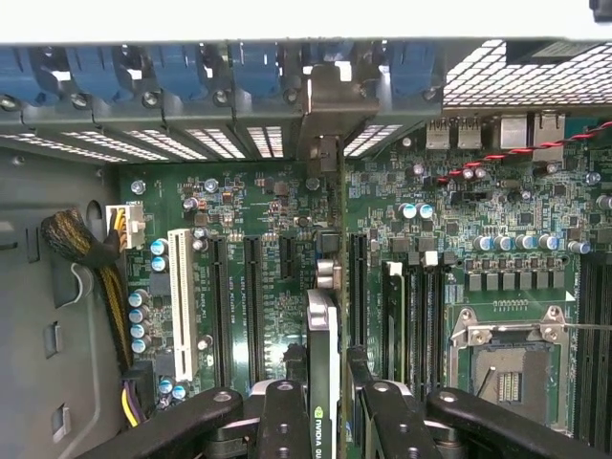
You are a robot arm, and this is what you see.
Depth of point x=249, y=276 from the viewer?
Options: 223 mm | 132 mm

223 mm

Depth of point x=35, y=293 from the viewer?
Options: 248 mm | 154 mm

154 mm

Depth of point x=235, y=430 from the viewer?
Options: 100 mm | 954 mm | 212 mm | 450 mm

100 mm

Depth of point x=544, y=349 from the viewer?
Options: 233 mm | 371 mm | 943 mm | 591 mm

233 mm

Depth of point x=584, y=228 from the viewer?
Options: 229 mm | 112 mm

229 mm

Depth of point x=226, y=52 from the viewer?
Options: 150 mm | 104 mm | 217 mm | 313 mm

104 mm

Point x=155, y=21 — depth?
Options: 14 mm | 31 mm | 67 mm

67 mm

